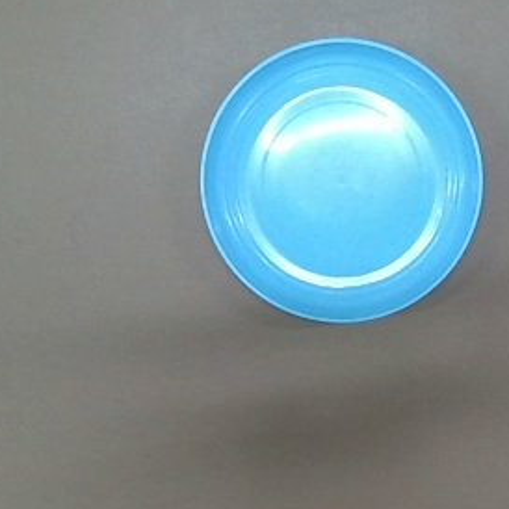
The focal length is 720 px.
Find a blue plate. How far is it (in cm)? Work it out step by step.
Pixel: (340, 177)
Edges: (242, 80), (442, 280)
Size in pixels = √((442 − 242)² + (280 − 80)²) = 283 px
Actual size ≈ 19.7 cm
Distance = focal length × actual size / size in pixels = 720 × 19.7 / 283 = 50.1 cm
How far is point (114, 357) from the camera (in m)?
0.545
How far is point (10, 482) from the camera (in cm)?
56.1
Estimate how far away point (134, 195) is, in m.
0.524
